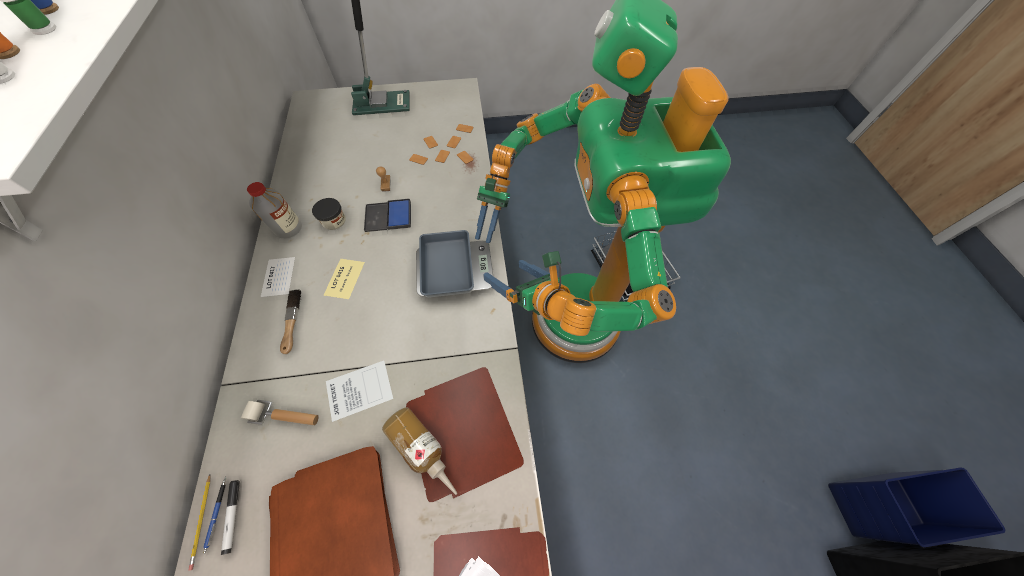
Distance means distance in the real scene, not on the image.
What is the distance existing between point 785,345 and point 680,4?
6.058 ft

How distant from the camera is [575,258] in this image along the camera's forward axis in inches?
79.61

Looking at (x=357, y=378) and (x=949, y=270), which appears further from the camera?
(x=949, y=270)

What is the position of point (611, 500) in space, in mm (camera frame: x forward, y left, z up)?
(1465, -393, -839)

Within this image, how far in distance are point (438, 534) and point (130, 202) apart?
0.94 meters

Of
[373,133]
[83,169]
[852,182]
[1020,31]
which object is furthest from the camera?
[852,182]

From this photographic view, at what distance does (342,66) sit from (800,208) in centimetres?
274.8

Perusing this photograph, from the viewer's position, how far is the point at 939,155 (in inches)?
80.37

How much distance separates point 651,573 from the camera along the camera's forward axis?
135.3 cm

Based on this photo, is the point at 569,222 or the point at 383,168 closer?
the point at 383,168

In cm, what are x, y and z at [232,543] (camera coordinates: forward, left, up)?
(76.9, 57.9, -53.0)

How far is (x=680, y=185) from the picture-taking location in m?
0.84

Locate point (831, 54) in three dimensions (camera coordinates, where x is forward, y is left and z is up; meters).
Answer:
(2.349, -2.023, 1.479)

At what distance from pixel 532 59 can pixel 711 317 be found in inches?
67.83

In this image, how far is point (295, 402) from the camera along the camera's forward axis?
0.91 m

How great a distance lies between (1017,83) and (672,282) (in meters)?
1.81

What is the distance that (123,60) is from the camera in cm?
78.3

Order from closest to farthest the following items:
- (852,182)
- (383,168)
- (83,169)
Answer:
(83,169)
(383,168)
(852,182)

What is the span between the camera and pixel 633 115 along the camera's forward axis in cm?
79.6

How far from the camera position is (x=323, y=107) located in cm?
145.9

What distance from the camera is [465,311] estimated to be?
103.2 centimetres

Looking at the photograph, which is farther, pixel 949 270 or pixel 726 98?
pixel 949 270

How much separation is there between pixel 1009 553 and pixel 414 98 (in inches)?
95.08
